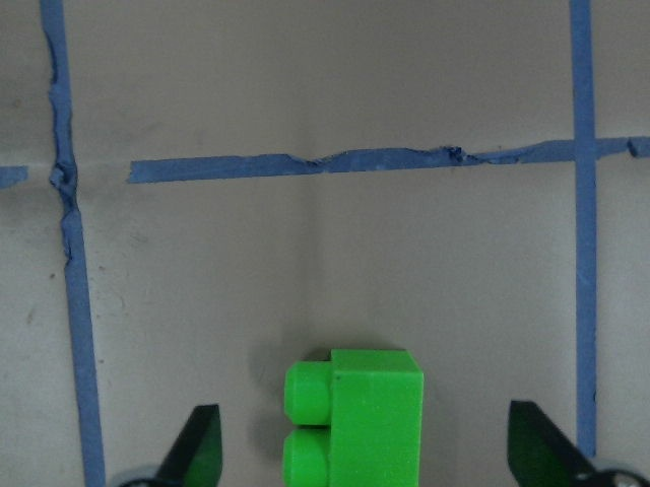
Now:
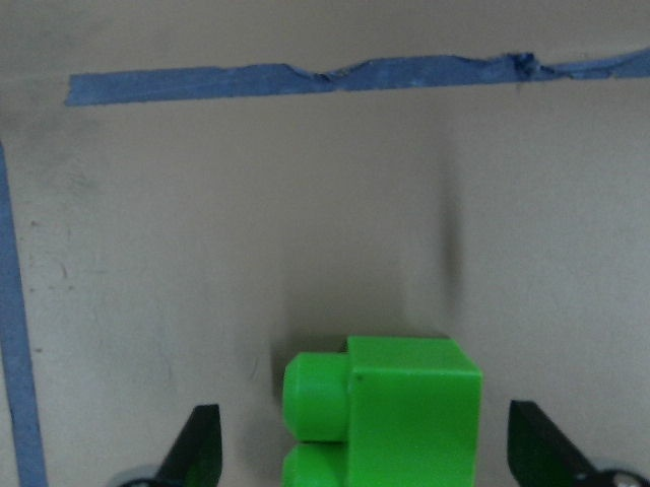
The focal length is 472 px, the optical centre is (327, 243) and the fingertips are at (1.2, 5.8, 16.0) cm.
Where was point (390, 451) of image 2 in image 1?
[359, 432]
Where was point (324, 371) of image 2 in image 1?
[313, 374]
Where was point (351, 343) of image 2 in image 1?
[333, 354]
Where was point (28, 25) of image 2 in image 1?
[102, 127]
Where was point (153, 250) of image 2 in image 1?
[189, 287]
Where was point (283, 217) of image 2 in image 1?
[284, 263]
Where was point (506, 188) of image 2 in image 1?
[445, 241]
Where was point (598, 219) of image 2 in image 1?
[513, 263]
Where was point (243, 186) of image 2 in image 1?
[255, 240]
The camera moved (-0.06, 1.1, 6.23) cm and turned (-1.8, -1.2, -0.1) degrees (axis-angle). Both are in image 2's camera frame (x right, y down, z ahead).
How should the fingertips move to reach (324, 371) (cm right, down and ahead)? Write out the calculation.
Match in image 1: (313, 374)
Lens distortion: small
With the camera's turn undone = (313, 374) rotated by (1.8, 1.2, 0.1) degrees = (323, 358)
Disparity in y = 358 - 371 = -13 px
Pixels from centre = 358 - 243 = 115 px
Depth = (focal length × move down - pixels from centre × move ahead) / disparity = (472 × 1.1 - 115 × 6.23) / (-13) = (519.2 - 716.45) / (-13) = -197.25 / (-13) = 15.2 cm
Right of the camera = (x - centre x) × depth / focal length = (324 - 327) × 15.2 / 472 = -0.1 cm
Down from the camera = (y - centre y) × depth / focal length = (371 - 243) × 15.2 / 472 = 4.1 cm
Offset = (right, down, depth) - fingertips = (-0.1, 4.1, 15.2) - (1.2, 5.8, 16.0) = (-1.3, -1.7, -0.8) cm
Between the fingers? maybe
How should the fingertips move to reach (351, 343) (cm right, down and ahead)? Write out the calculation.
Match in image 1: (333, 354)
Lens distortion: small
With the camera's turn undone = (333, 354) rotated by (1.8, 1.2, 0.1) degrees = (343, 339)
Disparity in x = 343 - 351 = -8 px, too small to triangulate
Estimated depth ≈ 15.9 cm
Right of the camera = (x - centre x) × depth / focal length = (351 - 327) × 15.9 / 472 = 0.8 cm
Down from the camera = (y - centre y) × depth / focal length = (343 - 243) × 15.9 / 472 = 3.4 cm
Offset = (right, down, depth) - fingertips = (0.8, 3.4, 15.9) - (1.2, 5.8, 16.0) = (-0.4, -2.4, -0.1) cm
Between the fingers? no
